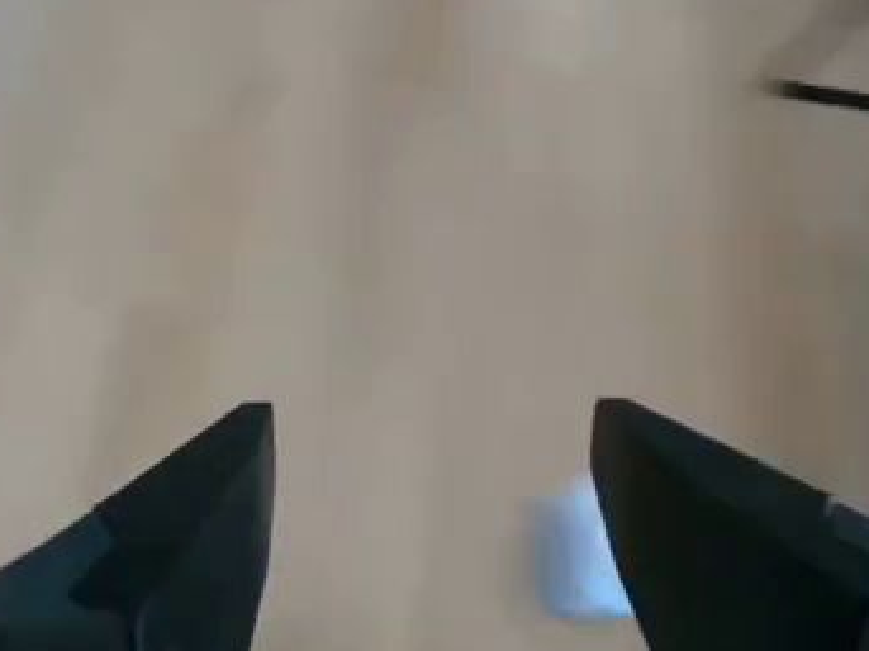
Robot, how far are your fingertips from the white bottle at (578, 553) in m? 0.202 m, roughly.
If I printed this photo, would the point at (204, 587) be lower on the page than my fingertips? Yes.
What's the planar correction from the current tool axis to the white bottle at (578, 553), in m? Move the gripper 0.063 m right and 0.131 m down.
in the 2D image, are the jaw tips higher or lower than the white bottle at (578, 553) In the 2D image, the jaw tips appear higher than the white bottle at (578, 553).
